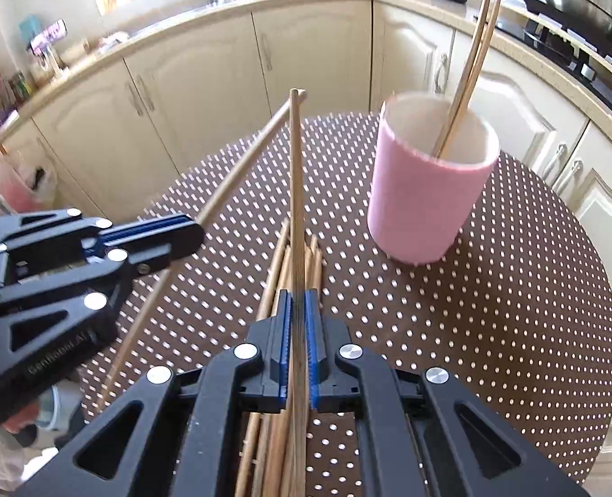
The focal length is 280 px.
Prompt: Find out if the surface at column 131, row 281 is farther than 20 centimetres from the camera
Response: no

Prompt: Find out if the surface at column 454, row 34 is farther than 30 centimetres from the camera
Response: yes

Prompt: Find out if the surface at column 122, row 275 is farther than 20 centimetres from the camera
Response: no

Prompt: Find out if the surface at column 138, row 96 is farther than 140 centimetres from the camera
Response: no

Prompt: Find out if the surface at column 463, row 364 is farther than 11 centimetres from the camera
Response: yes

